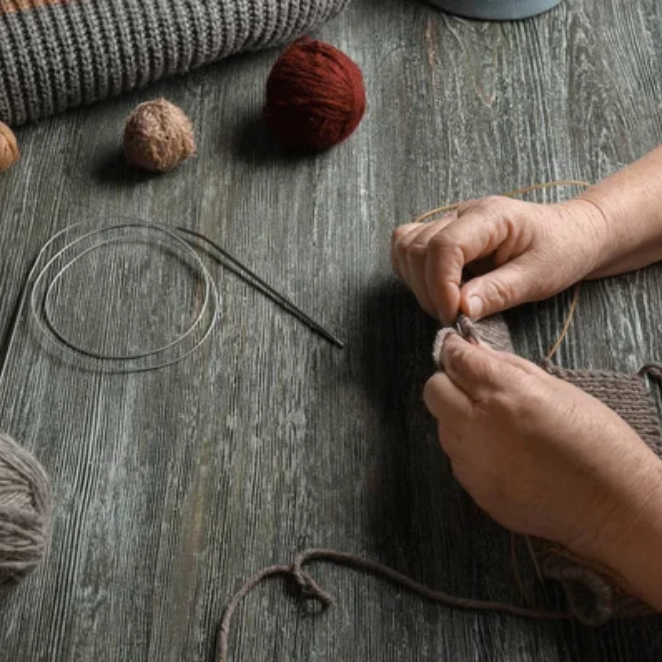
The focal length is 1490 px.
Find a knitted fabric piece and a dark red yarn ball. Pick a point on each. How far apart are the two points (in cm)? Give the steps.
Knitted fabric piece: at (639, 416), depth ~ 85.3 cm
Dark red yarn ball: at (313, 95), depth ~ 93.7 cm
Difference in the image plane ~ 26.9 cm
Depth difference = 93.7 - 85.3 = 8.4 cm
Distance = sqrt(difference in the image plane**2 + depth difference**2) = sqrt(26.9**2 + 8.4**2) = 28.2 cm
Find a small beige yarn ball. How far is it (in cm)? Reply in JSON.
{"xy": [158, 137], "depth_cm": 92.9}
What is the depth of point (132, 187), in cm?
95.4
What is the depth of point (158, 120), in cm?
93.0
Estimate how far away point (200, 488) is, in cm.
84.3
